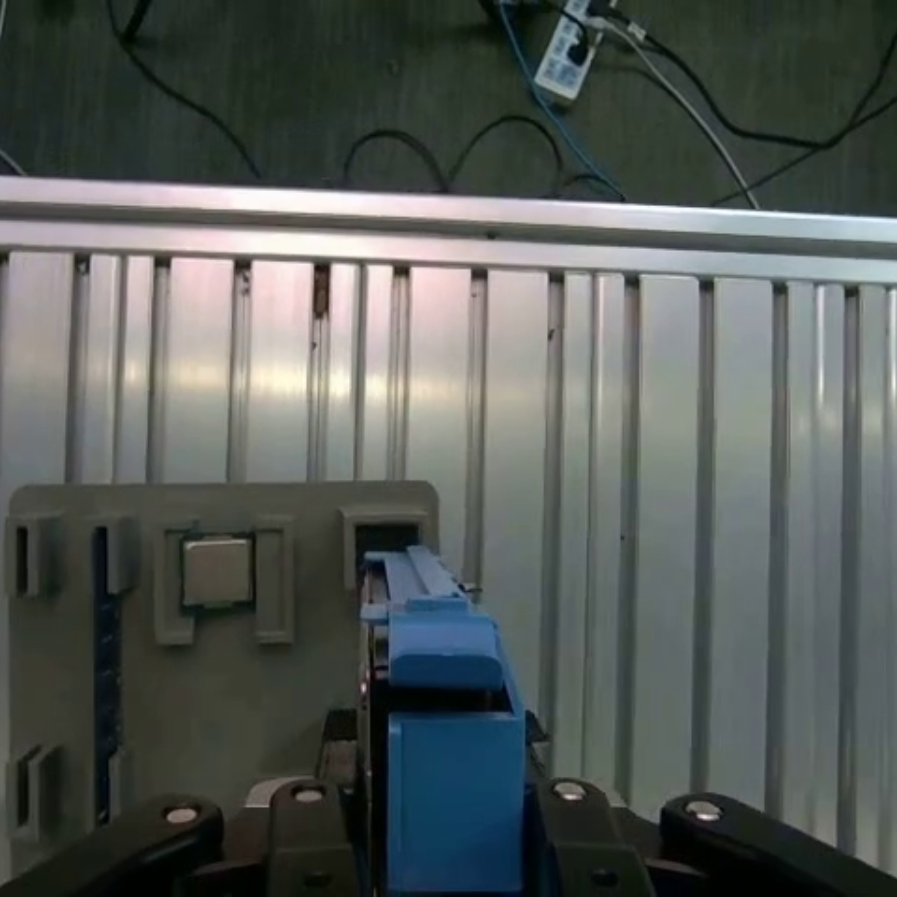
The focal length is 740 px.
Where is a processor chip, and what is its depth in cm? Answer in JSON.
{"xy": [215, 569], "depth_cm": 35.0}
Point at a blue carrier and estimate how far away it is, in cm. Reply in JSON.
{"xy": [441, 737], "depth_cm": 11.3}
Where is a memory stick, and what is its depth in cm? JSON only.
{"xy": [109, 653], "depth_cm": 34.9}
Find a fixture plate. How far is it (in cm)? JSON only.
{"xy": [159, 750], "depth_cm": 35.5}
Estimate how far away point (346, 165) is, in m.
1.234
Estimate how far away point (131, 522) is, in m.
0.352
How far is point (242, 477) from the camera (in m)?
0.370
